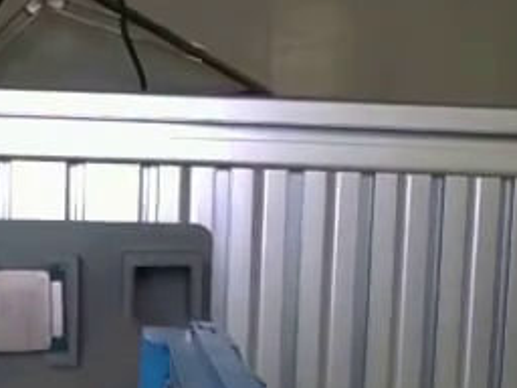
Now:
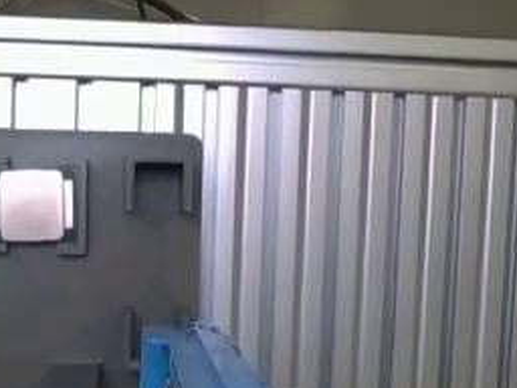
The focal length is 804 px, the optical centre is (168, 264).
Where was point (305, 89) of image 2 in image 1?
[331, 171]
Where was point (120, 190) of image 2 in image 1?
[117, 291]
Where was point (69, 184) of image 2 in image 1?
[58, 286]
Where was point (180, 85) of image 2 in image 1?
[187, 167]
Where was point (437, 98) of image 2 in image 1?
[480, 179]
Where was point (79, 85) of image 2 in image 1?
[70, 168]
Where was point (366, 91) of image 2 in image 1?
[400, 173]
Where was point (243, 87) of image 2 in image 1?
[258, 169]
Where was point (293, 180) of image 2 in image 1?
[316, 275]
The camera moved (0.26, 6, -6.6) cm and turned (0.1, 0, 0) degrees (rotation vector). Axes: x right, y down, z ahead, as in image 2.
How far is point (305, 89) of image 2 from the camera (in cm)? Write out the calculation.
Same point in image 1: (331, 171)
Lens distortion: small
Corrected for the turn = (331, 171) rotated by (-0.1, 0, 0) degrees = (331, 172)
Shift in y = 172 - 89 = 83 px
Pixels from centre = 172 - 264 = -92 px
Depth = (focal length * move down - pixels from centre * move ahead) / shift = (804 * 6 - (-92) * (-6.6)) / 83 = (4824 - 607.2) / 83 = 4216.8 / 83 = 50.8 cm
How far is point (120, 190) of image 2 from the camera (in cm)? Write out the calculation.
Same point in image 1: (117, 291)
Lens distortion: small
Corrected for the turn = (117, 291) rotated by (-0.1, 0, 0) degrees = (117, 292)
Shift in y = 292 - 190 = 102 px
Pixels from centre = 292 - 264 = 28 px
Depth = (focal length * move down - pixels from centre * move ahead) / shift = (804 * 6 - 28 * (-6.6)) / 102 = (4824 - (-184.8)) / 102 = 5008.8 / 102 = 49.1 cm
